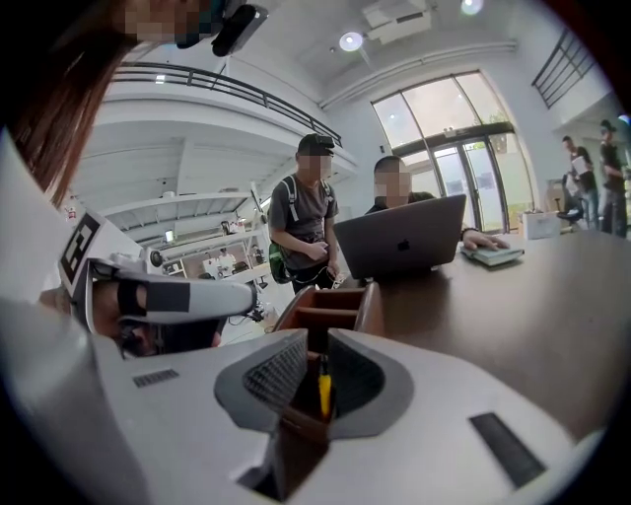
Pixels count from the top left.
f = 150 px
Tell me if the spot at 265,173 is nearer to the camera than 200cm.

No.

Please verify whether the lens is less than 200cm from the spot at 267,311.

Yes.

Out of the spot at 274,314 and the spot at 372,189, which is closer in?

spot at 274,314

